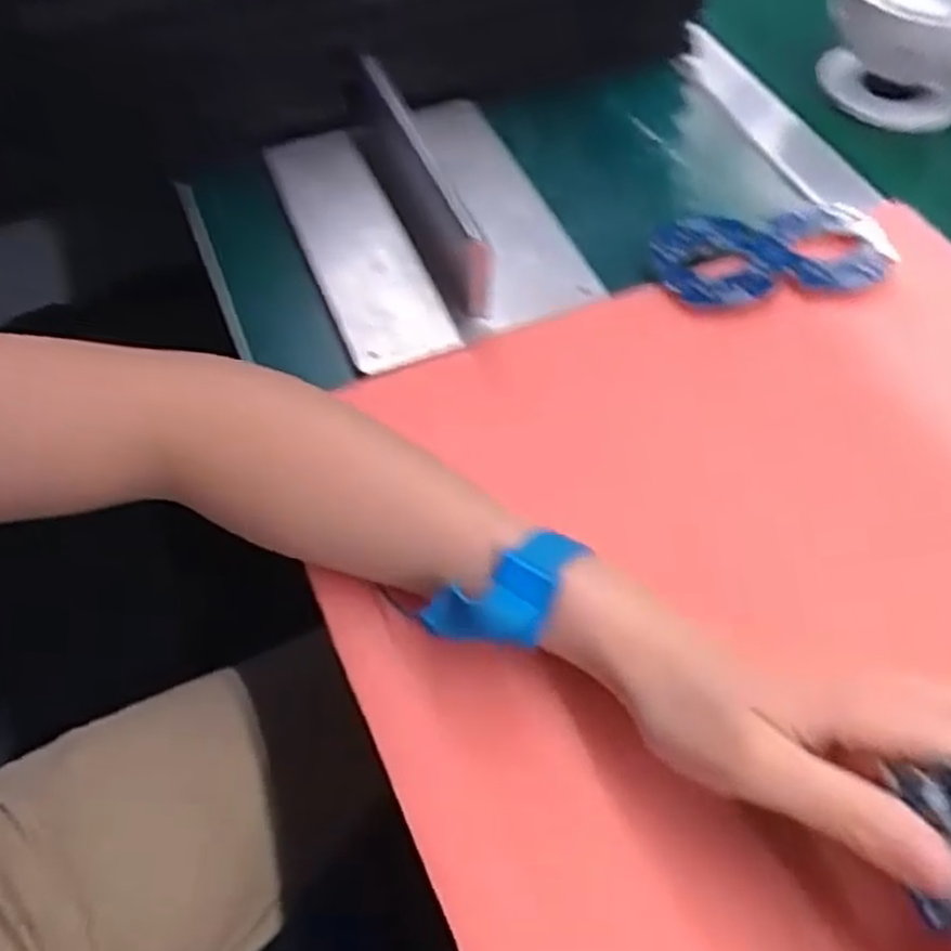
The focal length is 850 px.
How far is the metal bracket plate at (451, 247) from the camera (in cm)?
47.2
